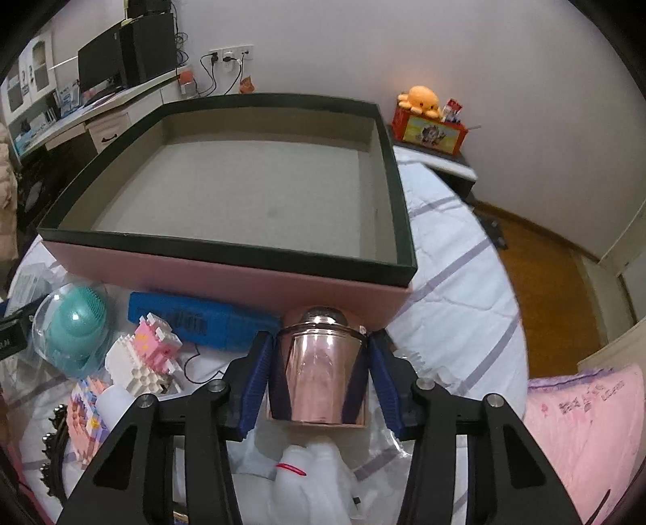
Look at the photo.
Check whether the width of the upright rose-gold metal canister is under 70 mm. Format: JSON
=> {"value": true}
